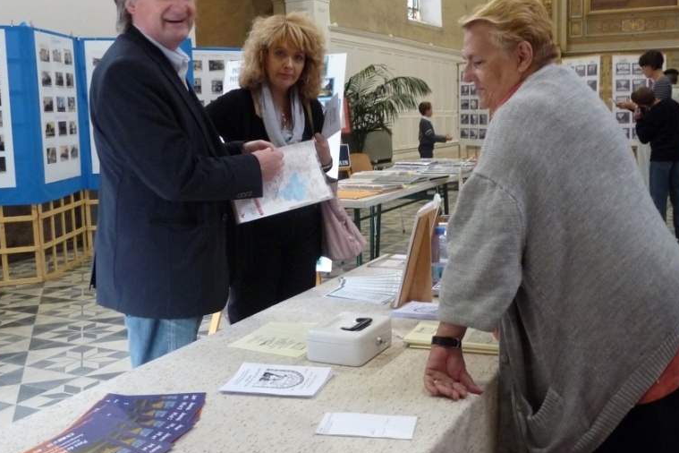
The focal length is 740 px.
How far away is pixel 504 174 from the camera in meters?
1.44

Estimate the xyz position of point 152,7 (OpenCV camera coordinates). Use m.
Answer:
(-0.48, -0.57, 1.93)

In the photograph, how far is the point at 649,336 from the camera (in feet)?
4.85

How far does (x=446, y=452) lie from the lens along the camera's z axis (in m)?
1.44

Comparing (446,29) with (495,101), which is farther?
(446,29)

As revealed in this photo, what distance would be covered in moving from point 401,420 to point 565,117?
2.28 feet

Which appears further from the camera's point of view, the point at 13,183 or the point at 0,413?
the point at 13,183

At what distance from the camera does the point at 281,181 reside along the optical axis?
2270 millimetres

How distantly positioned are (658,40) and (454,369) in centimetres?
1721

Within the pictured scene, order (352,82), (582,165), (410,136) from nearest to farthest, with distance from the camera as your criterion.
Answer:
(582,165) < (352,82) < (410,136)

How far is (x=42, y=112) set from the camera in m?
6.07

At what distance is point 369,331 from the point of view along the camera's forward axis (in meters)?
1.89

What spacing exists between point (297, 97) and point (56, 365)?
2.50 metres

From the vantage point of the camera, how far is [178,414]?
1561 mm

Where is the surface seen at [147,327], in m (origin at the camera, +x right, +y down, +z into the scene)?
(-0.53, 0.28, 2.10)

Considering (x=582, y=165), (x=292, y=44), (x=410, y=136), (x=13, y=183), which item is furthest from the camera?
(x=410, y=136)

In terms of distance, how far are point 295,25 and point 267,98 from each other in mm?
277

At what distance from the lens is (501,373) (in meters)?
1.72

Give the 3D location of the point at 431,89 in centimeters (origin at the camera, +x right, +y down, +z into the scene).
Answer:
(187, -279, 1490)

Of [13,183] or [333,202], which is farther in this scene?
[13,183]

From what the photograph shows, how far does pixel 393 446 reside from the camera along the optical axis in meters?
1.41

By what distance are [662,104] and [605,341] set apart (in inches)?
233

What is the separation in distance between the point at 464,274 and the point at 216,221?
0.85 meters
